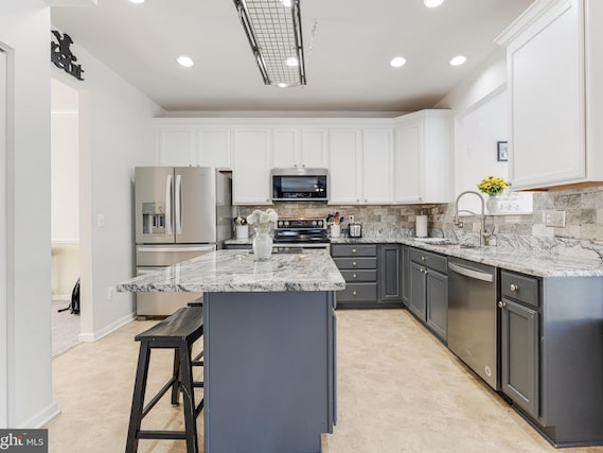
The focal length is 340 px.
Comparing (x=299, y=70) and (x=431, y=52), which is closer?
(x=299, y=70)

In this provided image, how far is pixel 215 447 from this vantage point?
5.17 feet

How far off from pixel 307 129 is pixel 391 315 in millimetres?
2624

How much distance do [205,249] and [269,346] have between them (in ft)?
8.59

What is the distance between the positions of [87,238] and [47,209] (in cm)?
135

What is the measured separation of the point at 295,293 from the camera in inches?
61.4

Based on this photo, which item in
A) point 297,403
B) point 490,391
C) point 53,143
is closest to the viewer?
point 297,403

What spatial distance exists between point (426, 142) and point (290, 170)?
1762 millimetres

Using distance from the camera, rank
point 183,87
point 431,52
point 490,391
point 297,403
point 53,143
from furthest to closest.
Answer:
point 53,143 → point 183,87 → point 431,52 → point 490,391 → point 297,403

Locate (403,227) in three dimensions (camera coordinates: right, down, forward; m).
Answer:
(1.48, 0.02, 4.87)

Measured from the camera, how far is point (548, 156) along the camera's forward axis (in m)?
2.01

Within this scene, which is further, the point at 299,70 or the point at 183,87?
the point at 183,87

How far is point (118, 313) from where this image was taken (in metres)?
3.73

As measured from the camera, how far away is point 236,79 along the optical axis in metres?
3.77

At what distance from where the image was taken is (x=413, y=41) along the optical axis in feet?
9.74

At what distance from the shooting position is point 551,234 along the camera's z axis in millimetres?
2402

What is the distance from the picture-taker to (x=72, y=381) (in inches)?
99.4

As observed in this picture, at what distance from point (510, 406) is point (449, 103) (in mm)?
3478

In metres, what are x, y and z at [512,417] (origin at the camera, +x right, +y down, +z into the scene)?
(1.24, 1.12, 1.93)

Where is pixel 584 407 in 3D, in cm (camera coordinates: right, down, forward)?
(143, 91, 165)

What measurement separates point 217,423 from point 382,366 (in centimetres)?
150

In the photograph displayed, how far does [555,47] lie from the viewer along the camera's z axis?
6.30 feet

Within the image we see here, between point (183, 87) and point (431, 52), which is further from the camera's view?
point (183, 87)
